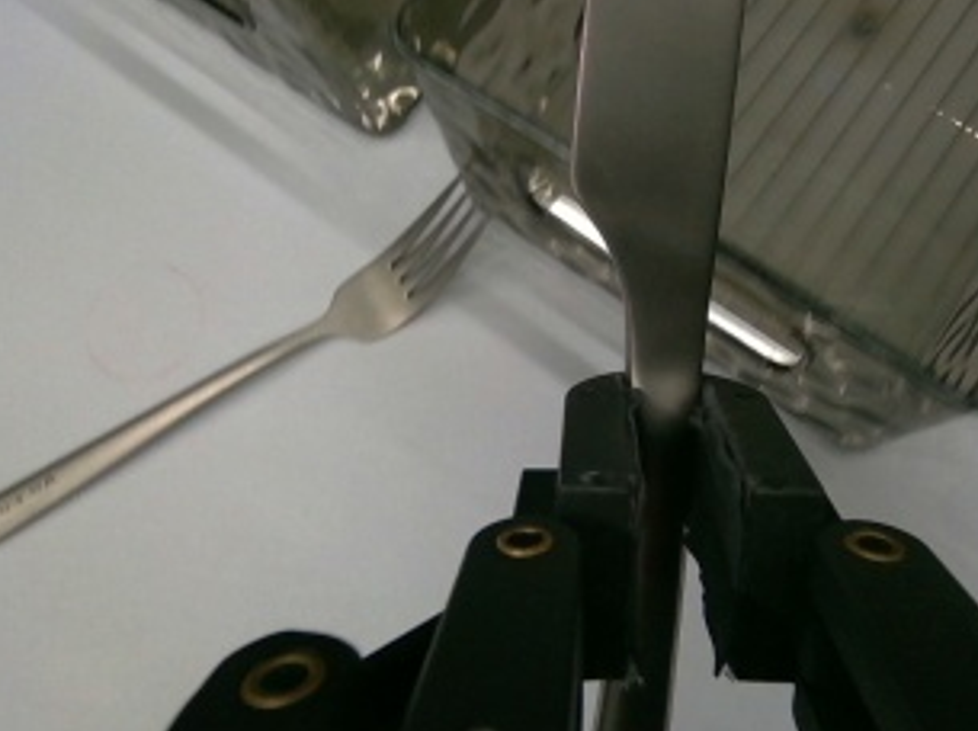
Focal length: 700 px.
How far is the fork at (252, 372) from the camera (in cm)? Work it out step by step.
Real size ≈ 17.7 cm
Edges: (2, 541), (483, 216)
Size in the image = √((483 - 2)² + (541 - 216)²) = 581 px
Distance from the camera = focal length · real size / size in the image = 700 · 17.7 / 581 = 21.3 cm
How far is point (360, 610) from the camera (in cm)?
20.0
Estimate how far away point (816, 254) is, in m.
0.217
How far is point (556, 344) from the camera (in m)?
0.213
